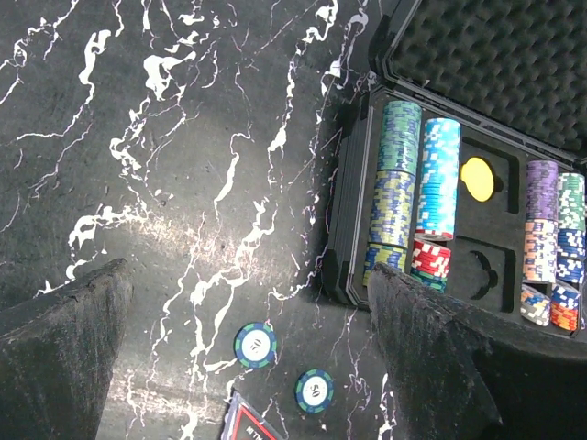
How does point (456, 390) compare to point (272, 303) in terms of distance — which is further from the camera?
point (272, 303)

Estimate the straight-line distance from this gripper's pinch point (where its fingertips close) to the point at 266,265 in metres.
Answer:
0.218

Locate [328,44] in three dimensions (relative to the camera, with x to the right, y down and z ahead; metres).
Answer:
(0.036, -0.185, 0.424)

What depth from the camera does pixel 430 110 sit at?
410mm

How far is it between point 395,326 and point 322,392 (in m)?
0.283

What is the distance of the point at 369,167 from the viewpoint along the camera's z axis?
0.368 metres

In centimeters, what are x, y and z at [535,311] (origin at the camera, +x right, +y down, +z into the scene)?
(25.3, 9.6, 43.9)

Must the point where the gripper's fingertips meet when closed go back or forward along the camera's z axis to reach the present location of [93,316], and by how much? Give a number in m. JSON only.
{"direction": "back", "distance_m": 0.040}

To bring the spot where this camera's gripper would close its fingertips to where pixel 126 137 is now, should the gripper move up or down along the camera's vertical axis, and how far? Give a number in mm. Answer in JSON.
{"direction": "up", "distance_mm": 87}

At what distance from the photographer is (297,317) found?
37.5cm

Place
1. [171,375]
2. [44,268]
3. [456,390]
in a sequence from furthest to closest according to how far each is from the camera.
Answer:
[171,375]
[44,268]
[456,390]

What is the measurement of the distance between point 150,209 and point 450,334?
27.8cm

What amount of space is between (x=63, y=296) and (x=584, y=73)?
56.7 cm

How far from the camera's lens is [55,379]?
0.287ft

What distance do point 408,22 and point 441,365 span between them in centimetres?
34.2

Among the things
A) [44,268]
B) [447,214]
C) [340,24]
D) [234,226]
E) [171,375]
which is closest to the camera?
[44,268]

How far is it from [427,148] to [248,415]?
296 millimetres

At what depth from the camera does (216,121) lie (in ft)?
1.168

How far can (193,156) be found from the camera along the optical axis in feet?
1.122

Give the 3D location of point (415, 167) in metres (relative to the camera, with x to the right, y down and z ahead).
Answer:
(0.110, -0.048, 0.374)

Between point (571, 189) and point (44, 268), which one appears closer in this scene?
point (44, 268)

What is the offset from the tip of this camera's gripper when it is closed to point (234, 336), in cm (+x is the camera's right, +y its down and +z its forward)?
(-3.5, 8.3, 19.6)

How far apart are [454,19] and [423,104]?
8.3 centimetres

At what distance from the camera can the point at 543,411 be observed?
0.064m

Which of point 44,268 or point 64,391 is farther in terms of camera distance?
point 44,268

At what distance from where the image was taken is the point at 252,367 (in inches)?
13.71

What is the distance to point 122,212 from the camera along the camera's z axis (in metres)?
0.310
